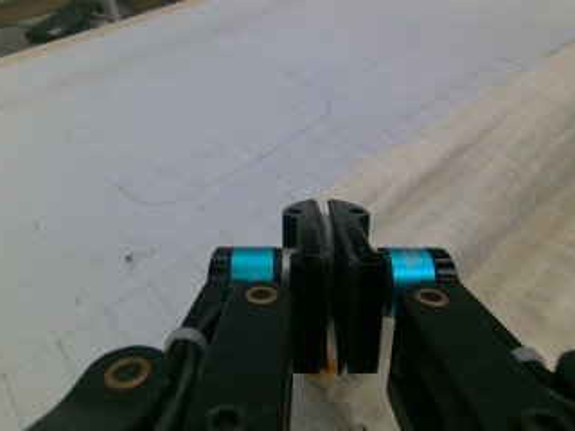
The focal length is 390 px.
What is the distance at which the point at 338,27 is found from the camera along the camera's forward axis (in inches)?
13.44

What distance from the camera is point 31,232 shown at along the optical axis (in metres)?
0.187

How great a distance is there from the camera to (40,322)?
15.4 cm

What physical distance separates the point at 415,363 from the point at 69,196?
19.6 cm

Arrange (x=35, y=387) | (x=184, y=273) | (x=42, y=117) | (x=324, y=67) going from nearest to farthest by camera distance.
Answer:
(x=35, y=387)
(x=184, y=273)
(x=42, y=117)
(x=324, y=67)

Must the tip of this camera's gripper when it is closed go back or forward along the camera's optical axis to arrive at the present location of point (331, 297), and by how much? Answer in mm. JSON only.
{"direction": "back", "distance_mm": 24}

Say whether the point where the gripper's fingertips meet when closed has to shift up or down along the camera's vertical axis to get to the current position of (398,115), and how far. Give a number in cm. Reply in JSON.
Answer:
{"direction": "up", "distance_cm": 7.1}

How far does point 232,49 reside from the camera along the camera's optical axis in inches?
12.45

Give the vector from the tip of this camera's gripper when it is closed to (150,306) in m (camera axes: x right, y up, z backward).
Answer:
(-0.065, -0.030, -0.045)

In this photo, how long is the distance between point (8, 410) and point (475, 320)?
15.2 centimetres

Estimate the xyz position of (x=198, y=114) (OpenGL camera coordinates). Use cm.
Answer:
(-5.8, 6.6, -25.4)

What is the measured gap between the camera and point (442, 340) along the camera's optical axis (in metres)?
0.060

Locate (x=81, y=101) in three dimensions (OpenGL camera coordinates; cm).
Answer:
(-14.3, 7.9, -26.8)

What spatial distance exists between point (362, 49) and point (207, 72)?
125 mm

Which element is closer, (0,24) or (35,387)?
(35,387)

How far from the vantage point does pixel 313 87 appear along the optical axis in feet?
0.901

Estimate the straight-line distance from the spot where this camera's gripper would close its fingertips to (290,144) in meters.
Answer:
0.126

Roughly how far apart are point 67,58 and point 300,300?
1.079 feet

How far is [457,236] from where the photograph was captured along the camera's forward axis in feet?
0.443

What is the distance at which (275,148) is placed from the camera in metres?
0.228

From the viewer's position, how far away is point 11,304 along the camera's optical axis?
160mm

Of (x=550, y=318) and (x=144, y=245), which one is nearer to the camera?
(x=550, y=318)

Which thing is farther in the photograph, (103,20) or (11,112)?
(103,20)

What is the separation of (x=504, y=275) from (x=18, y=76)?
1.148 ft

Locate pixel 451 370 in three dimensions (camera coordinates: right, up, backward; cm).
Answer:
(2.3, -2.1, -5.4)

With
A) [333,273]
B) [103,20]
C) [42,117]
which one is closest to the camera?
[333,273]

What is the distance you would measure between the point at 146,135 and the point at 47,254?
0.094 meters
